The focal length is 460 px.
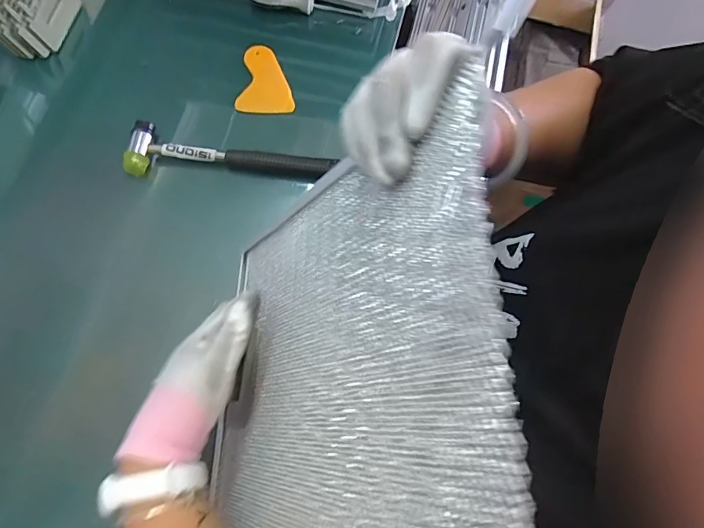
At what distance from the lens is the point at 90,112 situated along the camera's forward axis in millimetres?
797

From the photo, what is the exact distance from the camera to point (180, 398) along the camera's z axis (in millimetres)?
328

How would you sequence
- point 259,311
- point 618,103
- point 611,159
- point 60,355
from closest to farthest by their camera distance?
1. point 611,159
2. point 618,103
3. point 259,311
4. point 60,355

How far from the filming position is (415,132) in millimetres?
242

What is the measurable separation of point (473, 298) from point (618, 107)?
0.593 ft

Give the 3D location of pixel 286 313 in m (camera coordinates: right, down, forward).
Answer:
(-0.058, 0.044, 0.409)

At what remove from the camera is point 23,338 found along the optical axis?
0.867 metres

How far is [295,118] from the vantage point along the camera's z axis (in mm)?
826

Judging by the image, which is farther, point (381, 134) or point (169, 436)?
point (169, 436)

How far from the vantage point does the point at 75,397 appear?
91.8cm

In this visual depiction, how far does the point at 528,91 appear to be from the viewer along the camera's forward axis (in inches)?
15.71

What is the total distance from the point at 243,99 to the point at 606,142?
40.7cm

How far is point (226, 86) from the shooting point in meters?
0.788

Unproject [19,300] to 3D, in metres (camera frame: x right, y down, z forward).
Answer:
(-0.619, 0.067, 0.857)

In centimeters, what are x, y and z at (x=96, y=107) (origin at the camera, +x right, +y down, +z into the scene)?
(-44.2, -27.1, 79.7)

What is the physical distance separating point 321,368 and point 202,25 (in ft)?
1.896

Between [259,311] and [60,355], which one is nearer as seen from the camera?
[259,311]

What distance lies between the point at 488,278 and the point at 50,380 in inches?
36.31

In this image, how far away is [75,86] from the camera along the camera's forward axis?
763 mm

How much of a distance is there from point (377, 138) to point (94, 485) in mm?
968

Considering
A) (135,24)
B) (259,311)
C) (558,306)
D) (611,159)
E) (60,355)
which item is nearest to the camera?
(558,306)

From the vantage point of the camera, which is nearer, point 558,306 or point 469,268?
point 558,306

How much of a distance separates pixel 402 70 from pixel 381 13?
0.448 metres
